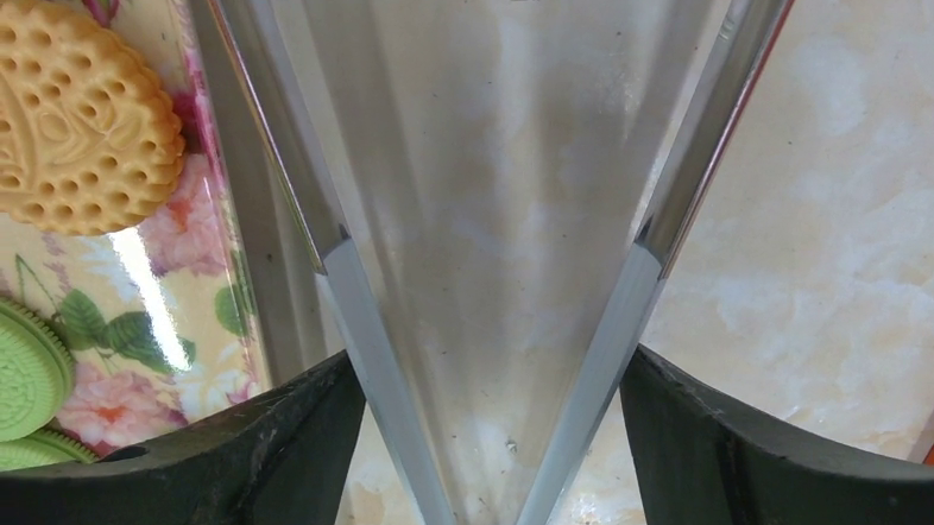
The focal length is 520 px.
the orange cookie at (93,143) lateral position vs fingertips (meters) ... left by 0.08
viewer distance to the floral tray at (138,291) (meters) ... 0.14
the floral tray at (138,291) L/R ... left
